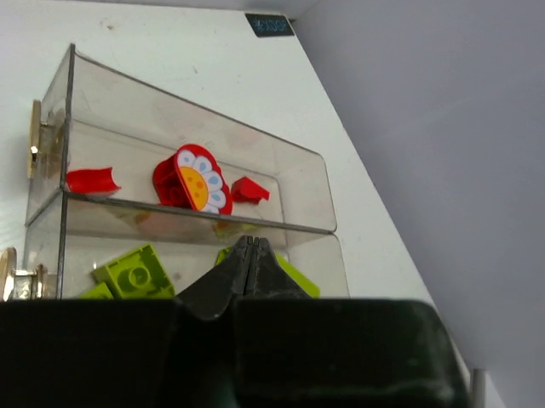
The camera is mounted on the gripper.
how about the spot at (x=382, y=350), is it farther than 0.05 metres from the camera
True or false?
false
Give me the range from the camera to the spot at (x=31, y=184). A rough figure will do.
0.19 metres
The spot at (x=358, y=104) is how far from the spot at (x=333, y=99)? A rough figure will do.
0.05 metres
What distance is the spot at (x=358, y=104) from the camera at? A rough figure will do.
0.56 metres
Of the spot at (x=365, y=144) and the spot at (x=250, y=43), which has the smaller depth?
the spot at (x=250, y=43)
